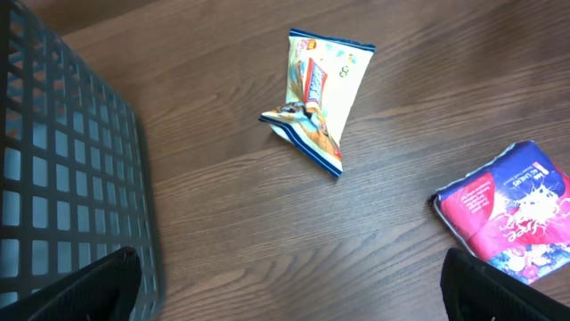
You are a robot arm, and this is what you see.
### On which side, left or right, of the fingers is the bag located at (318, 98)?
right

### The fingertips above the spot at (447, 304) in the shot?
yes

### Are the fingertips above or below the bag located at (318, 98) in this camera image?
below

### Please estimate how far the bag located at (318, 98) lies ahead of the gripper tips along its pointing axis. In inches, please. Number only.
12.7

